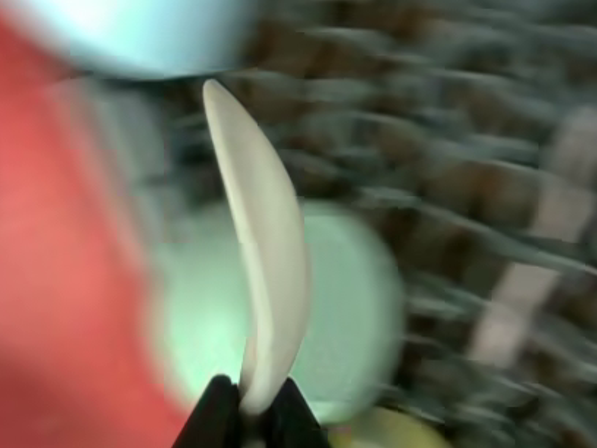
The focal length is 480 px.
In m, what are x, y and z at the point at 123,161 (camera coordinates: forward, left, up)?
(0.210, 0.080, 0.028)

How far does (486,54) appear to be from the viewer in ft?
0.893

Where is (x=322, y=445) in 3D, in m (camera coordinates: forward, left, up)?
(0.066, -0.003, -0.030)

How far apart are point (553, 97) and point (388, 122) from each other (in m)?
0.088

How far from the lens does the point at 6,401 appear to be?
0.339m

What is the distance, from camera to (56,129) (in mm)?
311

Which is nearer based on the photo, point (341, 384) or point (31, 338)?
point (341, 384)

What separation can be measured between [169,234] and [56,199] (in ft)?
0.480

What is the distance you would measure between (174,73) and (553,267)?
0.765 ft

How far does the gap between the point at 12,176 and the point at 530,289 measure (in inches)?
13.59

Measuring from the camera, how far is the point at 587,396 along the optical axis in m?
0.288

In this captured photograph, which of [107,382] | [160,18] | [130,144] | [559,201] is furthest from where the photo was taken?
[107,382]

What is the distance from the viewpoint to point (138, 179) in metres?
0.217

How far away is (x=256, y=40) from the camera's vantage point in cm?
28.6

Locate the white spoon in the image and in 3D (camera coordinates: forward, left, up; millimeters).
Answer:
(261, 226), at (92, 7, 0)

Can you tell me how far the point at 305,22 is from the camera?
0.283 m

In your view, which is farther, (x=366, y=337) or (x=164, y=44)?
(x=366, y=337)

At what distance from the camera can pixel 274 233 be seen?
0.093m
